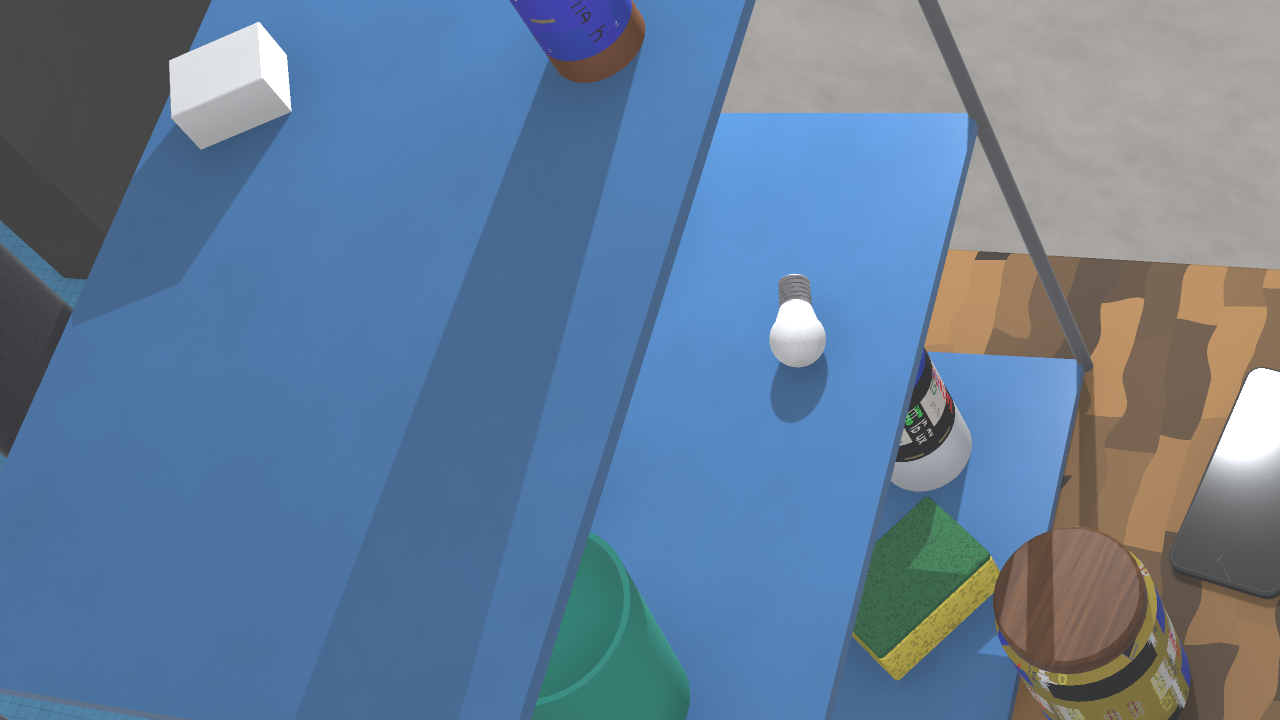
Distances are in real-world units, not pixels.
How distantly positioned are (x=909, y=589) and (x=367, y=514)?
524 mm

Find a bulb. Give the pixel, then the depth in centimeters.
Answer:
(796, 324), 107.9 centimeters

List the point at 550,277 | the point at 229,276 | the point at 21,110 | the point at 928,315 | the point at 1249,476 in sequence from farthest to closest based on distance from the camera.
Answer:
the point at 21,110, the point at 1249,476, the point at 928,315, the point at 229,276, the point at 550,277

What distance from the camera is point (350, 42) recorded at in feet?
3.142

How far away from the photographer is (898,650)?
4.129 feet

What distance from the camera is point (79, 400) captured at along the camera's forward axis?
908 mm

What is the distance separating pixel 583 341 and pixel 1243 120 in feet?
3.172

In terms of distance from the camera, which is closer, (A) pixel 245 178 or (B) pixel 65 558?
(B) pixel 65 558

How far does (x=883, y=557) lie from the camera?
4.204ft

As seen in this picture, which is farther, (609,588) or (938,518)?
(938,518)

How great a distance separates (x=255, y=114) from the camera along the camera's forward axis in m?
0.946

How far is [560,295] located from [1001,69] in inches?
36.25

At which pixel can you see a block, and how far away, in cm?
[229, 86], 93.5 cm

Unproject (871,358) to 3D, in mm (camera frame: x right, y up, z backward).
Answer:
(117, 1, -1086)

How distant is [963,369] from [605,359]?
60.6cm

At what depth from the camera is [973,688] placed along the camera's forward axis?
1.261 m

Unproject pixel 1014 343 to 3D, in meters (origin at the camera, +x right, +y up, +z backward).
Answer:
(0.241, 0.011, -1.380)

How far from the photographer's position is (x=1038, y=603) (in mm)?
1142

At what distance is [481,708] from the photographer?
75.3 centimetres
